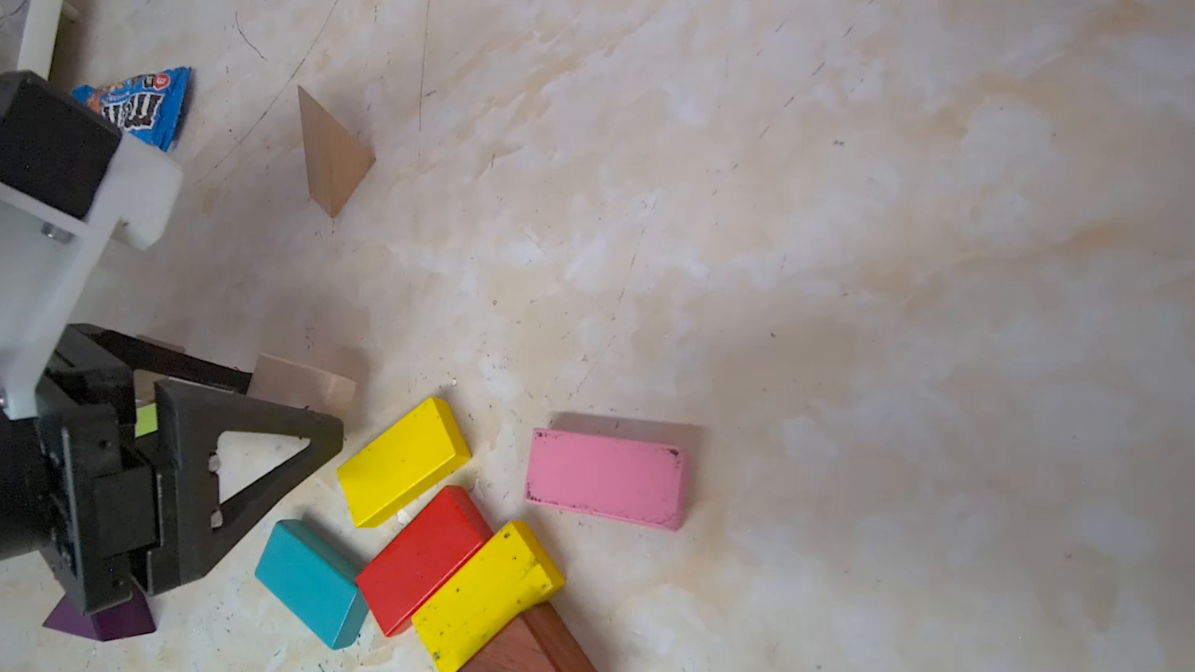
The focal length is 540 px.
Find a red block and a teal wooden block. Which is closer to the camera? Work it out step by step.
Red block: pixel (448, 529), depth ≈ 23.1 cm
Teal wooden block: pixel (305, 573), depth ≈ 25.6 cm
Depths: 23.1 < 25.6
Answer: red block
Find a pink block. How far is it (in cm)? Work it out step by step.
Pixel: (603, 477)
Endpoints: (528, 464), (684, 490)
Size in the image = √((684 − 528)² + (490 − 464)²) = 158 px
Physical size ≈ 6.2 cm
Depth = focal length × physical size / size in the image = 540 × 6.2 / 158 = 21.2 cm
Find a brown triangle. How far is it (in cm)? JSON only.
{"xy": [533, 669], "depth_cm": 19.1}
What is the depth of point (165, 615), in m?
0.310
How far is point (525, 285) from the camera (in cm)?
25.5
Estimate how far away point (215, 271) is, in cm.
34.6
